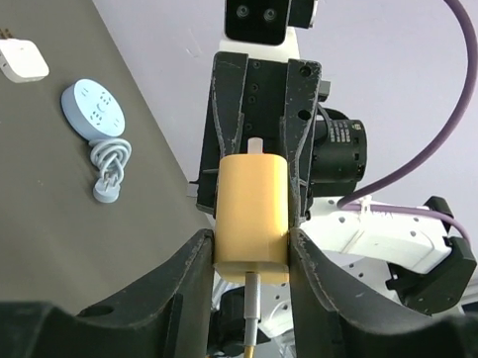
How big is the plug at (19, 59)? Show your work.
True size ≈ 6.0 cm
Edge pixels: (8, 39), (31, 80)
Size in the image = √((31 − 8)² + (80 − 39)²) = 47 px
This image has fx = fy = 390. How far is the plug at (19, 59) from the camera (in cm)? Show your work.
Depth = focal length × true size / size in the image = 390 × 6.0 / 47 = 49.8 cm
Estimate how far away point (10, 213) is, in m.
0.436
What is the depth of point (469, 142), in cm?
72.0
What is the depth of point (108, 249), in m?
0.551
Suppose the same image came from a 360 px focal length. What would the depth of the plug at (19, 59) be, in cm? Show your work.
Depth = focal length × true size / size in the image = 360 × 6.0 / 47 = 46.0 cm
